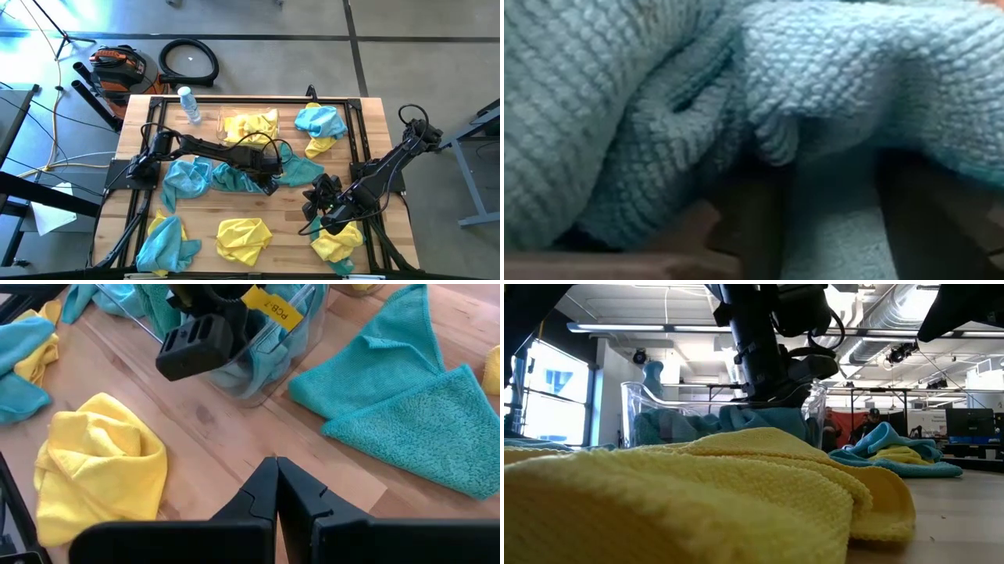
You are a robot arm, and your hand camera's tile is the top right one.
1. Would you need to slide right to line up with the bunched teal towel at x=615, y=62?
No.
